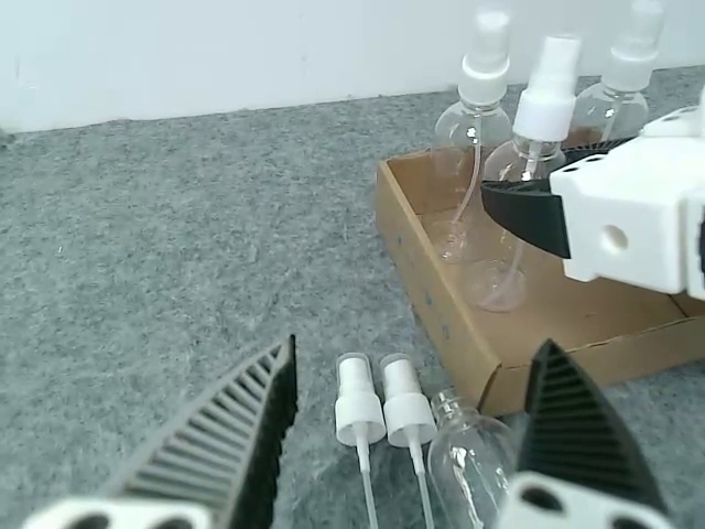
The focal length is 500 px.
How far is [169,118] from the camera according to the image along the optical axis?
475mm

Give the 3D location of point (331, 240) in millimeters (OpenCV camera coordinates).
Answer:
(-15, -20, 367)

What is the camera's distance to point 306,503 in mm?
243

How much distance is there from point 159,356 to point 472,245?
21.1cm

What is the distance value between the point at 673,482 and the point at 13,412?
1.143ft

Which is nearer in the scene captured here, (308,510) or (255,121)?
(308,510)

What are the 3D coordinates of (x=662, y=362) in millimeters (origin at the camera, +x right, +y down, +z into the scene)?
(169, 51, 271)

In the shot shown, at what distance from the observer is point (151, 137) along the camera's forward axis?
0.453 metres

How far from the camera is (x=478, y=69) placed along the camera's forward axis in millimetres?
276

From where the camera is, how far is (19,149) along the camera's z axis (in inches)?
17.55

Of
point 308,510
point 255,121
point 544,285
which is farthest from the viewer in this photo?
point 255,121

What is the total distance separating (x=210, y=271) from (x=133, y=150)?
0.554ft

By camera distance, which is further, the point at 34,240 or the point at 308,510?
the point at 34,240

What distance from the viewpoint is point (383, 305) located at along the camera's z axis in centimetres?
32.5

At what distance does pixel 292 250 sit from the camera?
360mm

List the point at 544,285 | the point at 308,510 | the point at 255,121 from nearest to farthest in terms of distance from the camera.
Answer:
the point at 308,510
the point at 544,285
the point at 255,121

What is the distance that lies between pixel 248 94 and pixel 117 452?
367mm

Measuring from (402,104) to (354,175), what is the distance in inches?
4.70

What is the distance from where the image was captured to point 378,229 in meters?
0.369

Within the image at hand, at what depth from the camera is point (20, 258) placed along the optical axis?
35.6 cm

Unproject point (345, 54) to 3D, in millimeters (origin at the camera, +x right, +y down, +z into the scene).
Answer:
(-6, -211, 494)

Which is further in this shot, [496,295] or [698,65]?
[698,65]

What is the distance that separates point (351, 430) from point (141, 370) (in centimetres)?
13.9
